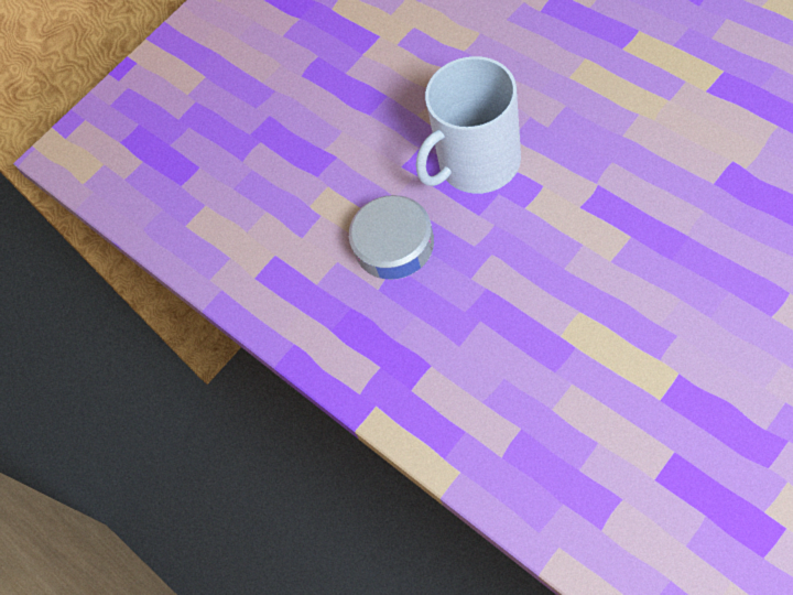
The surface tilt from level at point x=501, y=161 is 90 degrees.
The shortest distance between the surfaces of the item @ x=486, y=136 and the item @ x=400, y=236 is 1.9 cm.
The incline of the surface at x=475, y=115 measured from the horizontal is 90 degrees.
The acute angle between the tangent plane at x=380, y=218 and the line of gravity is 90 degrees.
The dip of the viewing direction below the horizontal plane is 62 degrees.
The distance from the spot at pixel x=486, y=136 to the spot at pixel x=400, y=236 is 13.1 cm.
